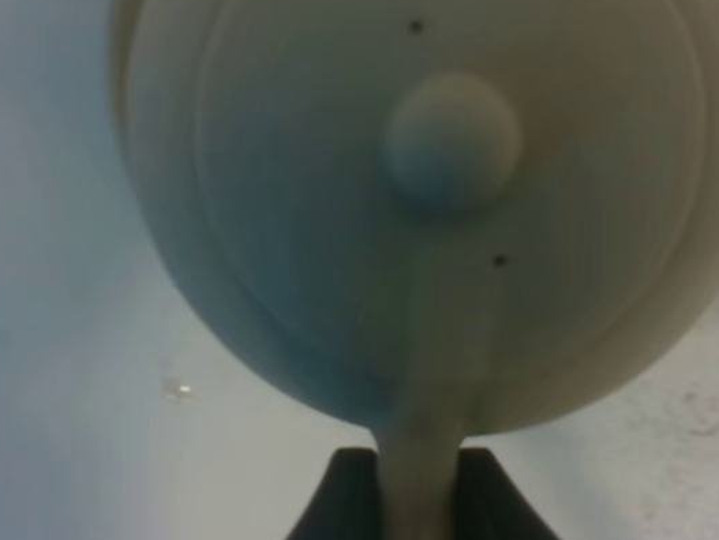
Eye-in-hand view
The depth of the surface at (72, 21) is 16.0 cm.
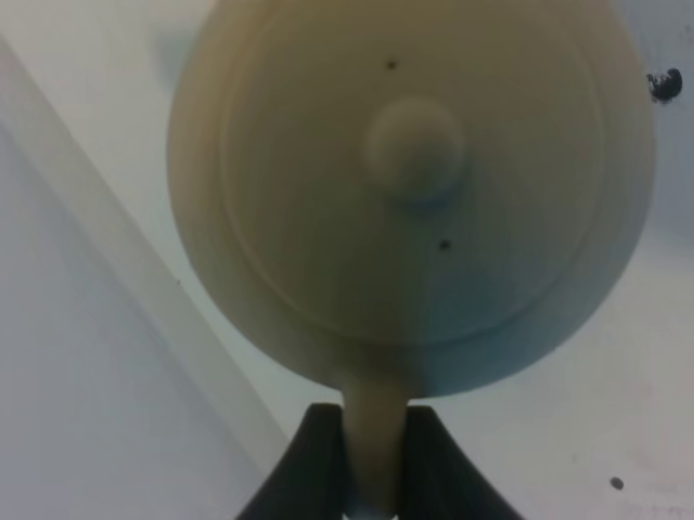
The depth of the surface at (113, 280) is 32.8 cm.
